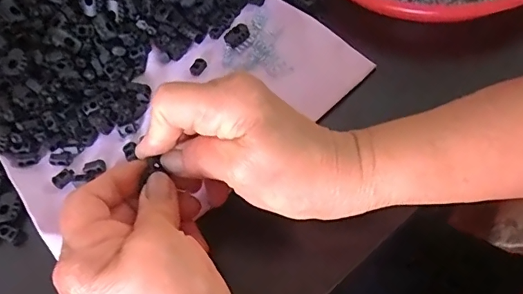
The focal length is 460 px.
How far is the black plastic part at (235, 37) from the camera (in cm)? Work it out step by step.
Edge pixels: (227, 44), (247, 26)
Real size ≈ 2.2 cm
Size in pixels = √((247 - 227)² + (44 - 26)²) = 27 px
Depth = focal length × real size / size in pixels = 460 × 2.2 / 27 = 37.5 cm
